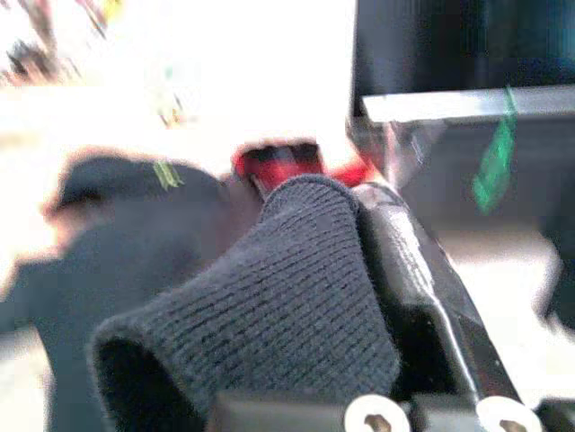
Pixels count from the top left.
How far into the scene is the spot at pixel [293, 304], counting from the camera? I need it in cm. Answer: Maybe 6.1 centimeters.
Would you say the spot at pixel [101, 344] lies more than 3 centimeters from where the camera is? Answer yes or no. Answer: Yes.
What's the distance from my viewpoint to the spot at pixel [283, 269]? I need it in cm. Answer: Looks like 6.0 centimeters.
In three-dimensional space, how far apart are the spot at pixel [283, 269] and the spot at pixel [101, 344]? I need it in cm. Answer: Close to 3.7 centimeters.
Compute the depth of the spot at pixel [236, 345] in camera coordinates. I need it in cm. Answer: Somewhere near 6.2 centimeters.
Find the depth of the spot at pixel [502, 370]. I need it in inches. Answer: It's about 2.7 inches away.
